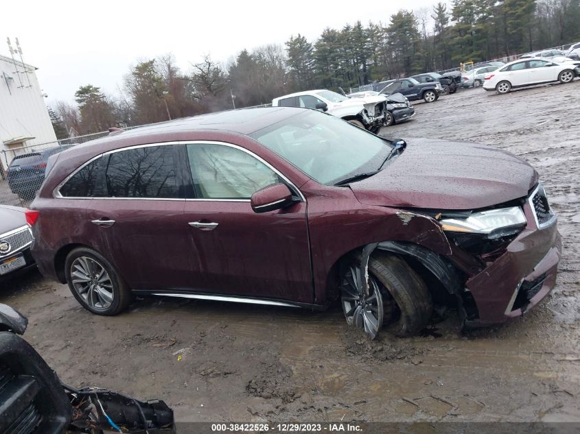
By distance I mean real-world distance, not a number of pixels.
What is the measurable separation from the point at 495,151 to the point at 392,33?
2668 inches

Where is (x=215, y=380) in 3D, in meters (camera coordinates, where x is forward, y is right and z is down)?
(3.22, -0.55, 1.22)

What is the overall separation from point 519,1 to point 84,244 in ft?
221

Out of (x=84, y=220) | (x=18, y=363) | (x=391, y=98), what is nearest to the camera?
(x=18, y=363)

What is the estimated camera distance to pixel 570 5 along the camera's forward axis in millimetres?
55688

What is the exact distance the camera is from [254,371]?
3.23m

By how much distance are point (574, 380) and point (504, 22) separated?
67328 mm

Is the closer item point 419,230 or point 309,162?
point 419,230

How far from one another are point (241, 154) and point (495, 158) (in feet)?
6.54

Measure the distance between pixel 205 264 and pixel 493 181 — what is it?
2300mm

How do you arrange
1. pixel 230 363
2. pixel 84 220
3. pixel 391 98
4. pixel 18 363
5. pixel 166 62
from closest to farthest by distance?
1. pixel 18 363
2. pixel 230 363
3. pixel 84 220
4. pixel 391 98
5. pixel 166 62

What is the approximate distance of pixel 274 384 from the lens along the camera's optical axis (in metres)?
3.05

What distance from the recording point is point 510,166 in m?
3.20

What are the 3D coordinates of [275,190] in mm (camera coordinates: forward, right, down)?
(3055, -101, -183)

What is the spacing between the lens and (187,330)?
4.01 meters

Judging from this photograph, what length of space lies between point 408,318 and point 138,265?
247cm

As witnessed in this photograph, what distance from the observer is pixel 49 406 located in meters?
2.01

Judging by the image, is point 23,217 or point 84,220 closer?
point 84,220

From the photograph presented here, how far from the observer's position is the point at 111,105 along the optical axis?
176 ft

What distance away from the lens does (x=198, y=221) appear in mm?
3547

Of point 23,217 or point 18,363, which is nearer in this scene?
point 18,363

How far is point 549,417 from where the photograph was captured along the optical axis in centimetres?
233

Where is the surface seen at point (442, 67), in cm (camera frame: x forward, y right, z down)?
(6412, 2248, -2208)
